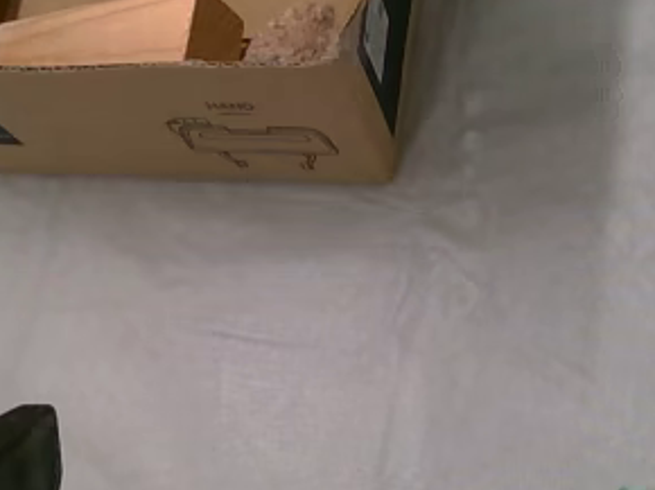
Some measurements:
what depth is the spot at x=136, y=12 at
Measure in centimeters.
Its depth is about 38 centimeters.
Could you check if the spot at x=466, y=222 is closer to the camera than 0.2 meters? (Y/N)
N.
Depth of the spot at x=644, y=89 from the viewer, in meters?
0.37 meters or so.
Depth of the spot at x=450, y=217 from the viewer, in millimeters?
Its depth is about 374 millimeters.
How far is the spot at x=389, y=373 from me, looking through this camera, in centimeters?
Somewhere near 36 centimeters.
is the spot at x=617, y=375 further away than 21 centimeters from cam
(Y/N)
Y.
